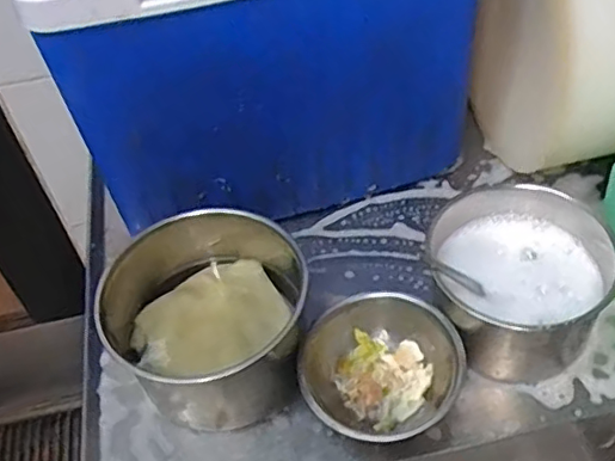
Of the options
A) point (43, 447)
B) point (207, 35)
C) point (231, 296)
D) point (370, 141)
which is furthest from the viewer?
point (43, 447)

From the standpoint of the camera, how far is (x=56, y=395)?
171.2 cm

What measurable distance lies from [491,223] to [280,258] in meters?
0.232

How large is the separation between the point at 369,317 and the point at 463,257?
116mm

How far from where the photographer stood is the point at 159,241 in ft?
2.394

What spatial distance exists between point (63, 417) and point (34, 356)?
0.752 ft

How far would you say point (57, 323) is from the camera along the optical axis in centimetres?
148.7

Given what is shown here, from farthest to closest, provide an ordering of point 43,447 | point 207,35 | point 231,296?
point 43,447
point 231,296
point 207,35

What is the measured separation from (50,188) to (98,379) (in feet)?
1.880

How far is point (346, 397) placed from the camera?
2.218 ft

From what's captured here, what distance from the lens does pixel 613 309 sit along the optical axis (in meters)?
0.722

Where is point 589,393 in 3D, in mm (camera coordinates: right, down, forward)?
(273, 158, 663)

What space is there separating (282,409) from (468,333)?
0.198 m

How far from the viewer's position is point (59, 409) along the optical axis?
171.7 cm

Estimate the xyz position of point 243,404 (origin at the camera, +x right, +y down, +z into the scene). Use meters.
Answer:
(-0.063, 0.171, 0.676)

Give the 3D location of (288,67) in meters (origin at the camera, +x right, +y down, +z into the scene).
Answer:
(-0.019, -0.161, 0.676)

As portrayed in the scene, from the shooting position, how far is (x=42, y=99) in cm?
104.4

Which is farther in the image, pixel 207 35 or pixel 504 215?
pixel 504 215

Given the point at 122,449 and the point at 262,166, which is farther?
the point at 262,166

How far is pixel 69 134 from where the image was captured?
113.4 cm

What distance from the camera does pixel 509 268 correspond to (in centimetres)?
69.3

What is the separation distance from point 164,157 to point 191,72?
0.115 m
